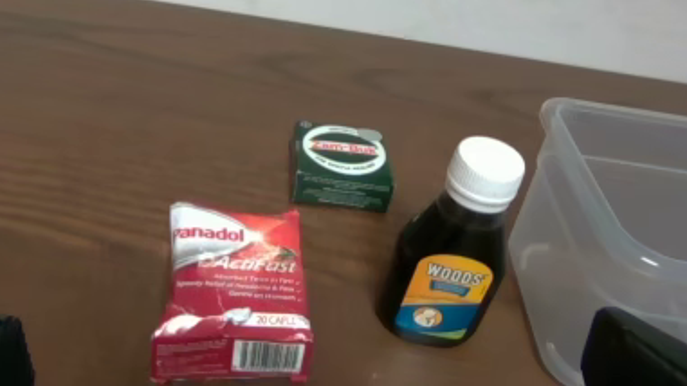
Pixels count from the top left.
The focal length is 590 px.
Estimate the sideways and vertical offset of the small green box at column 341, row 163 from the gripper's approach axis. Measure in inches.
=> 1.2 inches to the right / 4.3 inches down
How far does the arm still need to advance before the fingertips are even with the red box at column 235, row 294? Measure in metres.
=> 0.131 metres
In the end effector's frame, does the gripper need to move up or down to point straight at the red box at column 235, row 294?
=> down
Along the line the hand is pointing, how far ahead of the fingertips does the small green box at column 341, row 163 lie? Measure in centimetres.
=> 25.7 centimetres
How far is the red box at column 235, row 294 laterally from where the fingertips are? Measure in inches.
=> 1.0 inches to the left
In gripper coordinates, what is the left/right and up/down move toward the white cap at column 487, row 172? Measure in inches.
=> 3.1 inches to the right / 1.8 inches down
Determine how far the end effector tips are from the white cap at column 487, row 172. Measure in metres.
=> 0.165 metres
